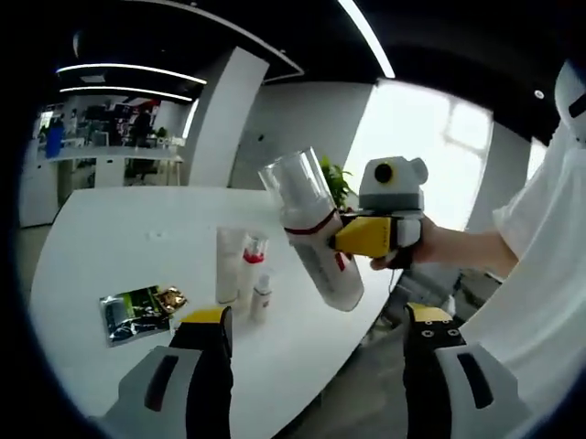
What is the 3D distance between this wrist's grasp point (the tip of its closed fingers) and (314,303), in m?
0.371

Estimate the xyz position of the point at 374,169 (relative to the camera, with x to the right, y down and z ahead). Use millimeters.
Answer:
(73, -66, 213)

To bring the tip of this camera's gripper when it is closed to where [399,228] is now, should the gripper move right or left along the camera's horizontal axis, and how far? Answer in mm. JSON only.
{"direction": "right", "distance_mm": 70}

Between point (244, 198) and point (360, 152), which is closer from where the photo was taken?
point (244, 198)

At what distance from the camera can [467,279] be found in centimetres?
156.1

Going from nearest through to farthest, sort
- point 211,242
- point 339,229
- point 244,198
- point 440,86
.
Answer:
point 339,229, point 211,242, point 244,198, point 440,86

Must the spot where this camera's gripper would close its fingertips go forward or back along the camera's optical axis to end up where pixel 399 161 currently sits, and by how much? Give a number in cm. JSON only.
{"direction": "forward", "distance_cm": 6.7}

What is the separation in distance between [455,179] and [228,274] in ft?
7.822

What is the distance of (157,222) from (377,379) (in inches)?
29.61

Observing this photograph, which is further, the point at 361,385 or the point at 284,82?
the point at 284,82

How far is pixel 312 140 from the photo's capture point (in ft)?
8.628

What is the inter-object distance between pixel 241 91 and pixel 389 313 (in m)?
3.115

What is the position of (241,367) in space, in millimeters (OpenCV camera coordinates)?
(-115, 230, 237)

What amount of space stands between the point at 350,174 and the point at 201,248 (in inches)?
37.83

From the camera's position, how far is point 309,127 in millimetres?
2637

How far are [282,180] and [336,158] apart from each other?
2.575m

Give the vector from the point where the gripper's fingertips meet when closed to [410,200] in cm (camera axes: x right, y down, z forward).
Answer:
(10.9, -7.7, 6.5)

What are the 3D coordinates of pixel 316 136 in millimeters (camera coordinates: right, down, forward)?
(61, -1281, 2597)

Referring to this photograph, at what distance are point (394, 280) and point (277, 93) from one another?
11.492 ft

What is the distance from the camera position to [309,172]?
0.098 metres

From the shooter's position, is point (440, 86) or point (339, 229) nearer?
point (339, 229)

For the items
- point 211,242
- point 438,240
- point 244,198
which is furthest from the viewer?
point 244,198

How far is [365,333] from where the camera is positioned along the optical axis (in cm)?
40.2

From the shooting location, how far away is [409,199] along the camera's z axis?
0.623 ft

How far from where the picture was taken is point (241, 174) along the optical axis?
333.1 cm

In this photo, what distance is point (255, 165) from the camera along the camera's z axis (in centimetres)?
316.2

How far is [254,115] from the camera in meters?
3.138
